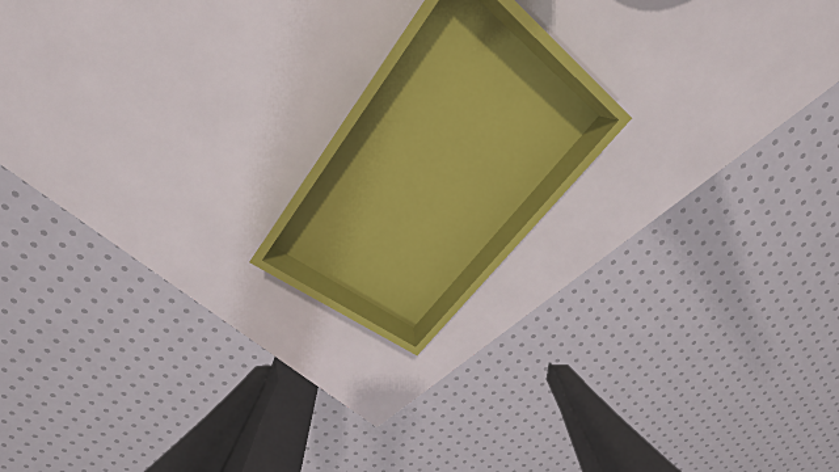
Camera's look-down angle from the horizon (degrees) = 66
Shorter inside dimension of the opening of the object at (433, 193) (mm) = 163
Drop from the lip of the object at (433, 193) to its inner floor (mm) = 31
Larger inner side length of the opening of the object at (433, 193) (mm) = 265
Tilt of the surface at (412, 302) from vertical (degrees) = 90
